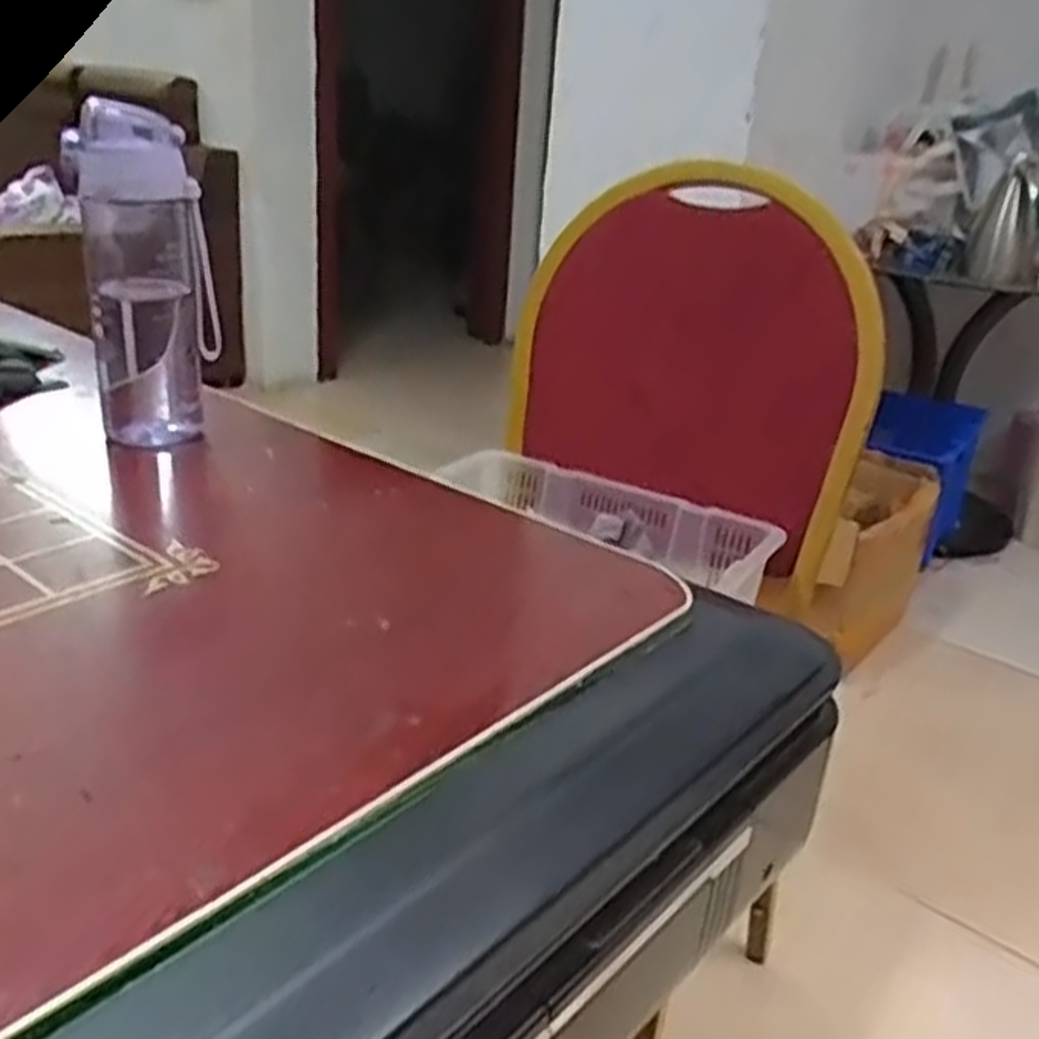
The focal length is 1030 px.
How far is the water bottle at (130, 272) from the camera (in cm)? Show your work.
Edge pixels: (119, 100), (173, 445)
Physical size ≈ 23.9 cm
Size in pixels = √((173 - 119)² + (445 - 100)²) = 349 px
Depth = focal length · physical size / size in pixels = 1030 · 23.9 / 349 = 70.5 cm
